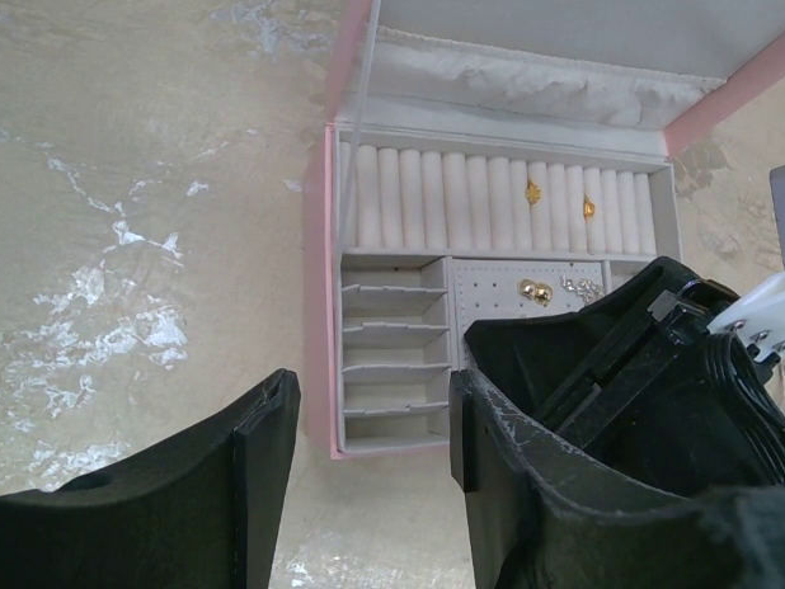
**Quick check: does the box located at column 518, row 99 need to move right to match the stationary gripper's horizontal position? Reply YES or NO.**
NO

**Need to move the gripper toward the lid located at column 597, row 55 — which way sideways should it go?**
Right

